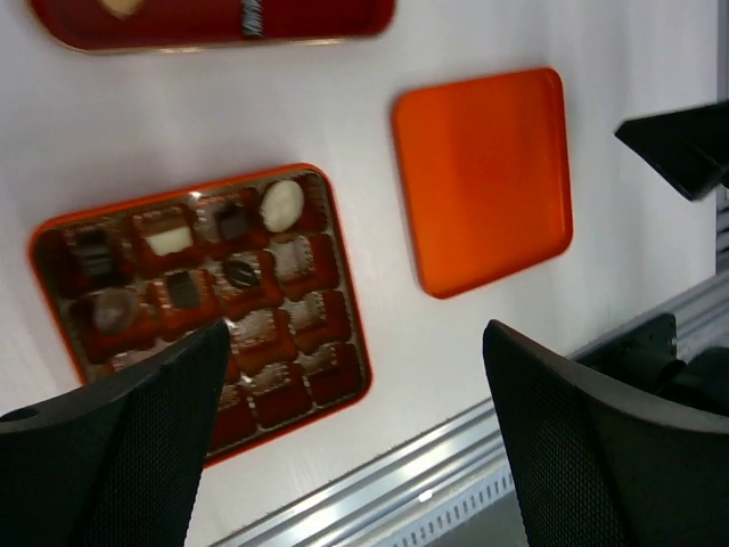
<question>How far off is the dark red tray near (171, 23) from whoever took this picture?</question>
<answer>Approximately 29.2 cm.</answer>
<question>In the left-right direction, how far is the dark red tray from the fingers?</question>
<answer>Something like 12.3 cm left.</answer>
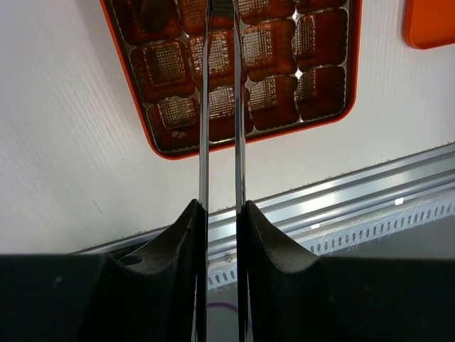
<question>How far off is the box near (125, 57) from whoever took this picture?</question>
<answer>Approximately 19.8 cm.</answer>
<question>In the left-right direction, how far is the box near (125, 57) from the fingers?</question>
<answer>Something like 6.9 cm left.</answer>
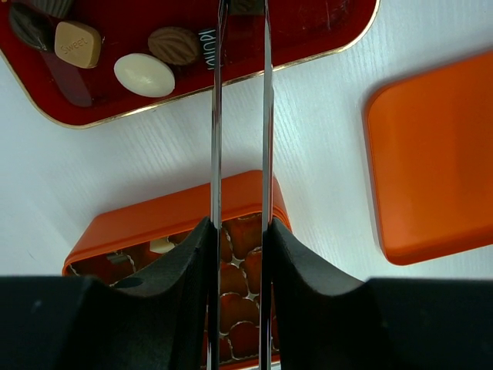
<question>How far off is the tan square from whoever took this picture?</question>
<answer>Approximately 19.5 cm.</answer>
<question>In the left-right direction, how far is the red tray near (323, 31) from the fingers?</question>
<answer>Something like 5.7 cm right.</answer>
